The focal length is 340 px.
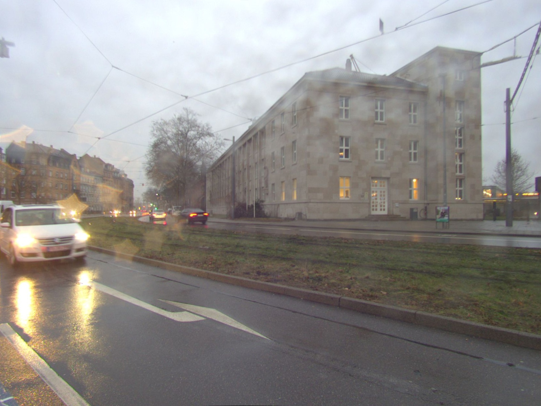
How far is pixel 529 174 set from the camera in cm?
7000

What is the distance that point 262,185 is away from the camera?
4366 centimetres

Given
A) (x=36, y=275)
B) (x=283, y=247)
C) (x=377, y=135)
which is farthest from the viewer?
(x=377, y=135)

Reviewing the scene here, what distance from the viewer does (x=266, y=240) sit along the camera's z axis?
15022mm

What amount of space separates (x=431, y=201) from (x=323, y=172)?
10877 mm

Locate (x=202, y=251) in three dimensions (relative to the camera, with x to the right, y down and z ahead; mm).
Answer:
(-2207, 1523, 10813)

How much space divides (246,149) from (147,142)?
55.9 feet

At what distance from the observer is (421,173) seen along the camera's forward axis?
3284 cm

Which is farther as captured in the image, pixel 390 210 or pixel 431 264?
pixel 390 210

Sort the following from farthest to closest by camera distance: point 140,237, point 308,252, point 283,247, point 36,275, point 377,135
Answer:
point 377,135 > point 140,237 > point 283,247 > point 308,252 > point 36,275

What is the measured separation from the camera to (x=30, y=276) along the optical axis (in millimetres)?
8309

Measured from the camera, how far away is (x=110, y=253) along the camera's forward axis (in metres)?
10.1

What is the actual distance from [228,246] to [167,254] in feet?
8.87

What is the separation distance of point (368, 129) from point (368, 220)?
8.02 m

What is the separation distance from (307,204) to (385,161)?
869 cm

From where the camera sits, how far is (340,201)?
3015 centimetres

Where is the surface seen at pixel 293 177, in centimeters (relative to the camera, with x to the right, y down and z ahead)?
(218, -241, 3242)

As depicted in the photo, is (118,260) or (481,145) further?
(481,145)

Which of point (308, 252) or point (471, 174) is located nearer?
point (308, 252)

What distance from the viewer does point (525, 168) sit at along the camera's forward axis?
2778 inches

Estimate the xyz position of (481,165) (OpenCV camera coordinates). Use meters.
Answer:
(19.68, -3.45, 33.12)

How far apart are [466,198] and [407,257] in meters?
27.2

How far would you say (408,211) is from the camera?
32.3 meters
